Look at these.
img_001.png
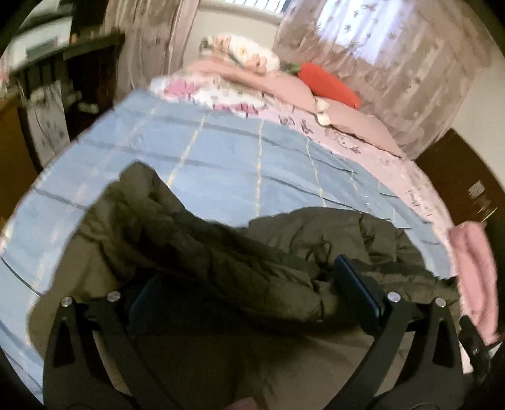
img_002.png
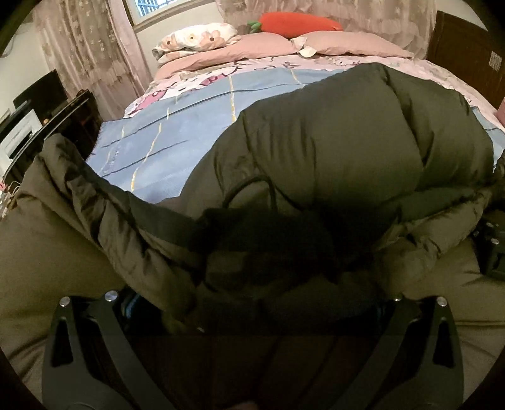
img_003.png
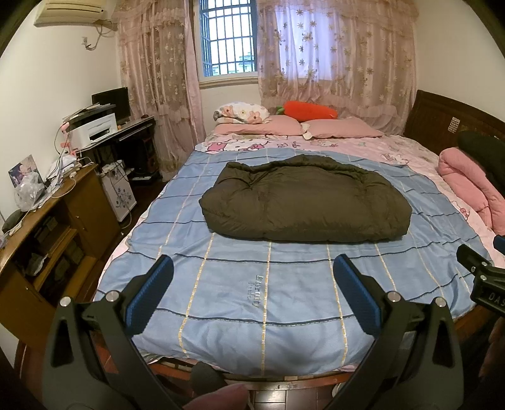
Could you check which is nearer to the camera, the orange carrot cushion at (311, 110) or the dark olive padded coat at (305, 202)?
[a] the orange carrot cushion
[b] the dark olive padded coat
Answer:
b
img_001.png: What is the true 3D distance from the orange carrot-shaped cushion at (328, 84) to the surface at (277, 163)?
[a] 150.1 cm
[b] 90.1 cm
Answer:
b
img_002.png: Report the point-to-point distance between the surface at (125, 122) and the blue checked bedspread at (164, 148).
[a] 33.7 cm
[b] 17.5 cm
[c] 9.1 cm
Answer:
a
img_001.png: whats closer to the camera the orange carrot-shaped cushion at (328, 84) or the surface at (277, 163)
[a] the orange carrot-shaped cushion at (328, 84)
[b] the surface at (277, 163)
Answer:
b
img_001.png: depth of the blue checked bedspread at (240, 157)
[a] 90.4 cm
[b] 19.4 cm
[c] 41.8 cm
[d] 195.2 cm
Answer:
c
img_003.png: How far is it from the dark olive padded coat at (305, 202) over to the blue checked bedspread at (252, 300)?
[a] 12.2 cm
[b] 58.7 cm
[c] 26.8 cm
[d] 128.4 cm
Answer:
c
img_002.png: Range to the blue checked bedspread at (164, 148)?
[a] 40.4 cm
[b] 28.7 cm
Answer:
b
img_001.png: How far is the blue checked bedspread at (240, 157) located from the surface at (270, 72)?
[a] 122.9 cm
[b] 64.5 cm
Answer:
b
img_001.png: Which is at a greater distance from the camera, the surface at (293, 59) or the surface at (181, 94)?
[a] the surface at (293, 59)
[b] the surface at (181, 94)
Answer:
a
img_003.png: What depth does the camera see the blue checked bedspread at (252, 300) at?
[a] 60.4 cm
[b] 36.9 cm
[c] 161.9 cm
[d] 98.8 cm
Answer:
b
